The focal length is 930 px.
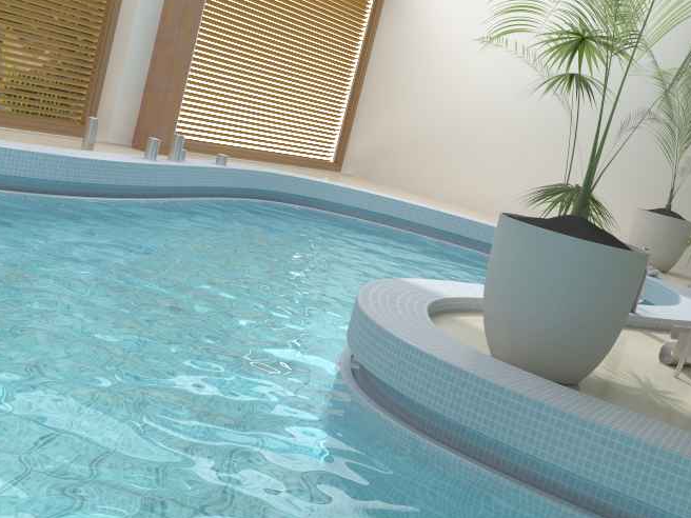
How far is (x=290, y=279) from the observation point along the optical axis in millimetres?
6284

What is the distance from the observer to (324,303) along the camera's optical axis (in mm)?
5812

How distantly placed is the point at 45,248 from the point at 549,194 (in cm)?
281

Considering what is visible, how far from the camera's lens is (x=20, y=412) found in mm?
2954

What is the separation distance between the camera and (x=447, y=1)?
44.0ft

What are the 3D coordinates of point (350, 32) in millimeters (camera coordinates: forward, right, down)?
(13811, 72, -3382)

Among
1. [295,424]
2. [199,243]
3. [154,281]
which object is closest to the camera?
[295,424]

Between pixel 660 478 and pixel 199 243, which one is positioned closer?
pixel 660 478

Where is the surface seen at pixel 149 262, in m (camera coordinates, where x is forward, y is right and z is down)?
(5.65, -1.20, 0.02)

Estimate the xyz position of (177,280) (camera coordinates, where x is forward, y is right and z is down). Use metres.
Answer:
(5.37, -0.97, 0.13)

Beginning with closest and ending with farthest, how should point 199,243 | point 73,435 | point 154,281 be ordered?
point 73,435, point 154,281, point 199,243

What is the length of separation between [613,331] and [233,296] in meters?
2.19

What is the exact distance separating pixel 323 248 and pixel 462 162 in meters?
5.78

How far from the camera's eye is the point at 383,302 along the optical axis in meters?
4.52

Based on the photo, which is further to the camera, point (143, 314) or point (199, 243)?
point (199, 243)

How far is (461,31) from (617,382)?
9.59 m

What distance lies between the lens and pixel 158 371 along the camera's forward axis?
3713 millimetres

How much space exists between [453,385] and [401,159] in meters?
10.3

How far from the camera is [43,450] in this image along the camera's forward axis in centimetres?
274

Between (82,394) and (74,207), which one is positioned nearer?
(82,394)

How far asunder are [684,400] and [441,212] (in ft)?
21.1

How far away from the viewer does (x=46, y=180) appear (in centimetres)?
710

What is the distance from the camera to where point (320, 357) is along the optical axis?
4.56 metres
